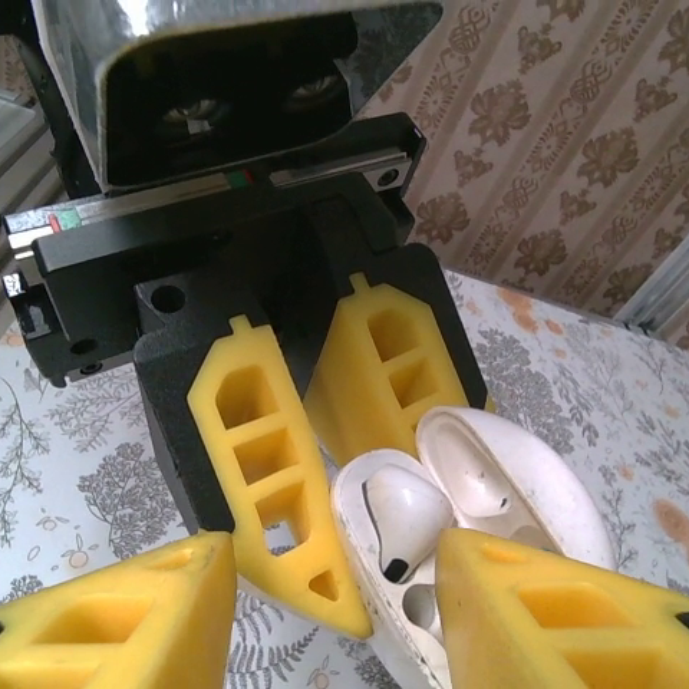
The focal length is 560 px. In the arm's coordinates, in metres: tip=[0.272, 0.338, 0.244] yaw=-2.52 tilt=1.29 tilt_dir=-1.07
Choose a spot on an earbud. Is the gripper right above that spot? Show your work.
Earbud: at (405, 518)
Where the gripper would land: (316, 583)
Error right in the picture ≈ 0.010 m
Error up in the picture ≈ 0.005 m
Picture right, in the arm's axes = (cos(yaw), sin(yaw)) = (cos(-2.52), sin(-2.52)) = (-0.813, -0.582)
Picture up, in the arm's axes = (-sin(yaw), cos(yaw)) = (0.582, -0.813)
Move = error right · picture right + error up · picture up = 0.010 · (-0.813, -0.582) + 0.005 · (0.582, -0.813) = (-0.005, -0.010) m
Goal = tip + move = (0.272, 0.338) + (-0.005, -0.010) = (0.267, 0.328) m
Length of the move = √((-0.005)² + (-0.010)²) = 0.011 m
Lined up (within 0.02 m)? 0.011 < 0.02, so yes
